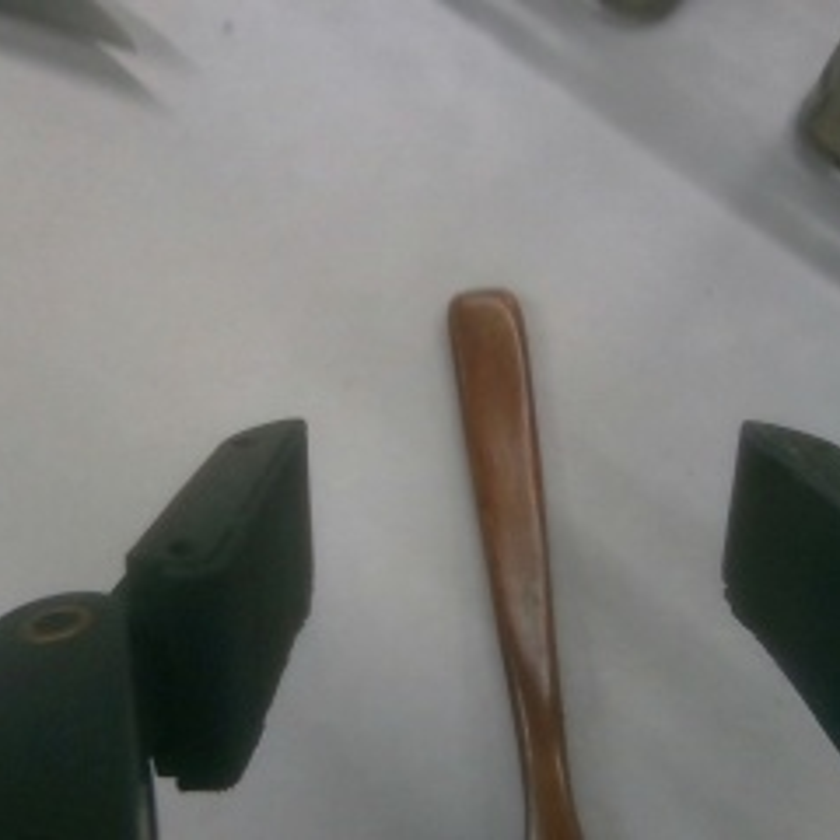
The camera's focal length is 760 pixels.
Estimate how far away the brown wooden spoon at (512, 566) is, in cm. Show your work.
Physical size ~ 1.1 cm
Edges: (491, 570), (546, 562)
Apparent size = sqrt((546 - 491)**2 + (570 - 562)**2) = 56 px
Distance = focal length * physical size / apparent size = 760 * 1.1 / 56 = 14.9 cm
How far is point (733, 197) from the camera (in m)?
0.170
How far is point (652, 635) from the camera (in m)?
0.151
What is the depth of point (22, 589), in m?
0.160
